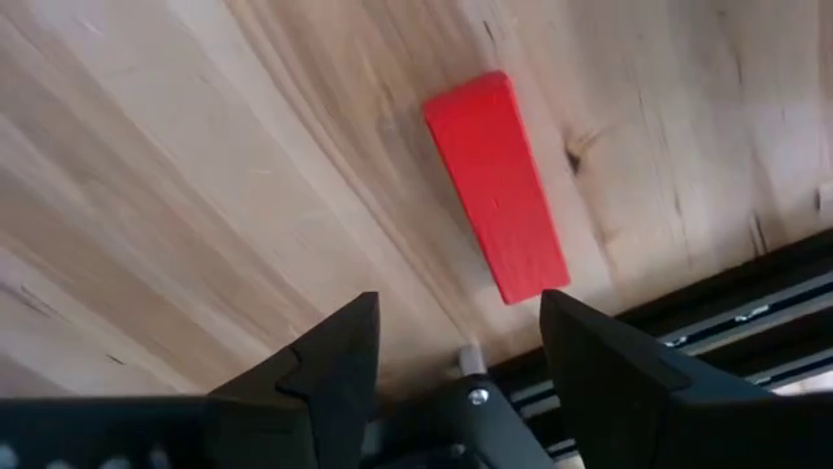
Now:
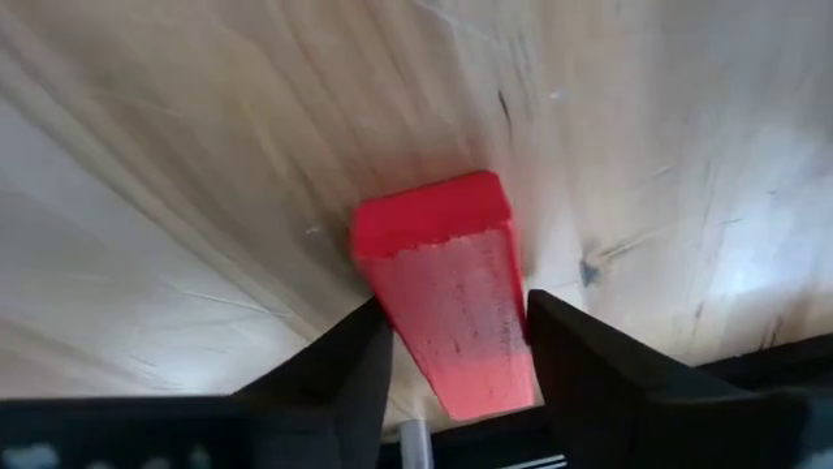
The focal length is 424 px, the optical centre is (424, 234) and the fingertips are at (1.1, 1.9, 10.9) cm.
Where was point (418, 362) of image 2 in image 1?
[475, 230]
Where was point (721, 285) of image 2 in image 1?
[684, 172]
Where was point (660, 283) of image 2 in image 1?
[632, 170]
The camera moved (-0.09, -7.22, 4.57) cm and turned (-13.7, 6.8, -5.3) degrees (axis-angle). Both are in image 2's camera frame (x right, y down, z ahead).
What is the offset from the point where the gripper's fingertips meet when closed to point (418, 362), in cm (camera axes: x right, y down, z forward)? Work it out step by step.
In image 1: (475, 230)
Lens distortion: small
With the camera's turn undone = (475, 230) rotated by (13.7, -6.8, 5.3) degrees = (430, 129)
Parallax in y = 129 - 362 = -233 px
Pixels from centre = 129 - 234 = -105 px
Depth = (focal length · move down - pixels from centre · move ahead) / parallax = (424 · (-7.22) - (-105) · 4.57) / (-233) = (-3061.28 - (-479.85)) / (-233) = -2581.43 / (-233) = 11.1 cm
Right of the camera = (x - centre x) · depth / focal length = (418 - 424) · 11.1 / 424 = -0.2 cm
Down from the camera = (y - centre y) · depth / focal length = (362 - 234) · 11.1 / 424 = 3.4 cm
Offset = (right, down, depth) - fingertips = (-0.2, 3.4, 11.1) - (1.1, 1.9, 10.9) = (-1.3, 1.5, 0.2) cm
Between the fingers? maybe
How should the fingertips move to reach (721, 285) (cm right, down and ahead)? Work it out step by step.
In image 1: (684, 172)
Lens distortion: small
With the camera's turn undone = (684, 172) rotated by (13.7, -6.8, 5.3) degrees = (641, 93)
Parallax in y = 93 - 285 = -192 px
Pixels from centre = 93 - 234 = -141 px
Depth = (focal length · move down - pixels from centre · move ahead) / parallax = (424 · (-7.22) - (-141) · 4.57) / (-192) = (-3061.28 - (-644.37)) / (-192) = -2416.91 / (-192) = 12.6 cm
Right of the camera = (x - centre x) · depth / focal length = (721 - 424) · 12.6 / 424 = 8.8 cm
Down from the camera = (y - centre y) · depth / focal length = (285 - 234) · 12.6 / 424 = 1.5 cm
Offset = (right, down, depth) - fingertips = (8.8, 1.5, 12.6) - (1.1, 1.9, 10.9) = (7.7, -0.4, 1.7) cm
Between the fingers? no
